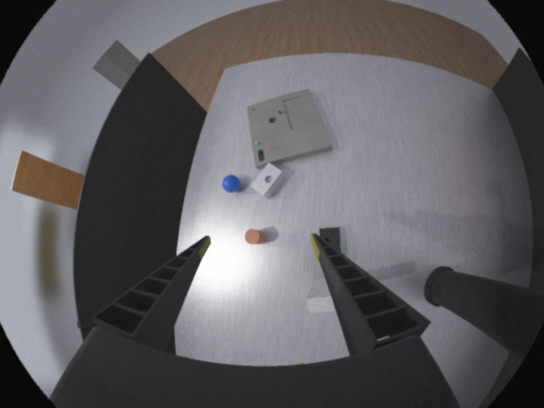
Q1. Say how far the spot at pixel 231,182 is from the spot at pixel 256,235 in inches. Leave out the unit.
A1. 5.3

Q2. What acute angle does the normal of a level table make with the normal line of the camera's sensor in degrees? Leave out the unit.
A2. 20

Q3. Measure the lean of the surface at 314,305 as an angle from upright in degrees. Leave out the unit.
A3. 90

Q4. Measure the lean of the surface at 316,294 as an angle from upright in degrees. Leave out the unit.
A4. 2

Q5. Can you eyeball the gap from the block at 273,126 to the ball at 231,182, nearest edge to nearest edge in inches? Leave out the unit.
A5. 1.9

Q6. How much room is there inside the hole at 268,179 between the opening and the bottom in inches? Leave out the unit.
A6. 0.4

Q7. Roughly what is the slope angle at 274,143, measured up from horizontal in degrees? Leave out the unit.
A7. 0

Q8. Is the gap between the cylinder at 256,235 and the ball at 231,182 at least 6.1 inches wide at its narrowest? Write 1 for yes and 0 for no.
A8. 0

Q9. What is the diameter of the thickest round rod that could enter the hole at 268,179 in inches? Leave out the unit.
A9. 0.7

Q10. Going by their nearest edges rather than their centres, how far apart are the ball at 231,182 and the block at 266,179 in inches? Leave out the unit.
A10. 1.3

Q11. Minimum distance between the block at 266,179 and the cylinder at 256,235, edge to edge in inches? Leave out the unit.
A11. 2.8

